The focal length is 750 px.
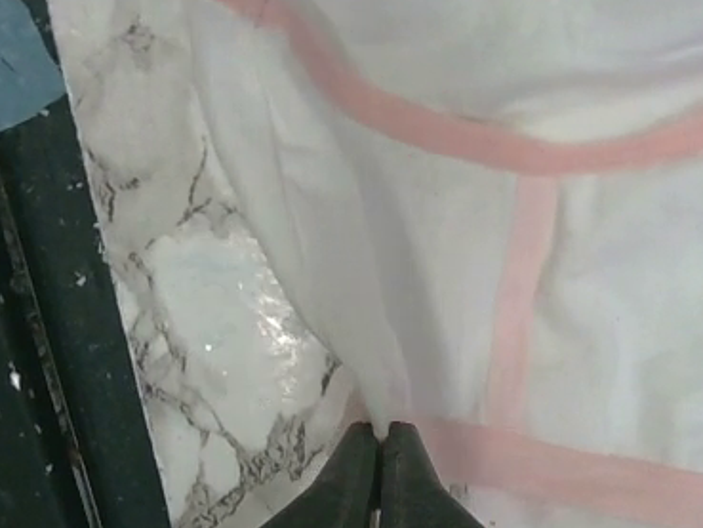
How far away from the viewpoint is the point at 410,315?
18.2 cm

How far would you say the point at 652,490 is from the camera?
0.610ft

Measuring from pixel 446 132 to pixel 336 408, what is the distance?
0.243 feet

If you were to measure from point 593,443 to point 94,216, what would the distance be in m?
0.143

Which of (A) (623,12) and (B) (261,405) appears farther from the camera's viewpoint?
(B) (261,405)

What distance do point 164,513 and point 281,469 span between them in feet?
0.122

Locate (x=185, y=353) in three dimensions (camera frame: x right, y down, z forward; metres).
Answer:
(-0.042, 0.023, 0.192)

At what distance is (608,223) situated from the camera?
0.177m

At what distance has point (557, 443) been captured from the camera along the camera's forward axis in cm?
18.6

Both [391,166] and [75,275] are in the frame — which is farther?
[75,275]

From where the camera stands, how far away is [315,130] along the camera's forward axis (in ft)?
0.584

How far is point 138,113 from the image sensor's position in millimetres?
181

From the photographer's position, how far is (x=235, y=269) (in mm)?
187

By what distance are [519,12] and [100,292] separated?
0.127 m

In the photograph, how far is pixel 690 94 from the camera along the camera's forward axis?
169mm

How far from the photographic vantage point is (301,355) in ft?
0.622

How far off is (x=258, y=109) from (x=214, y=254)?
0.036 metres

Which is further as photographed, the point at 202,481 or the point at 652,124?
the point at 202,481

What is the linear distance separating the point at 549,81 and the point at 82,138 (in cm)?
10.9

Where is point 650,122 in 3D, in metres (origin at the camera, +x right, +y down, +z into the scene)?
(0.069, -0.033, 0.172)

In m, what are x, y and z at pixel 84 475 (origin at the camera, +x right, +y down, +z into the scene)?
(-0.074, 0.059, 0.209)
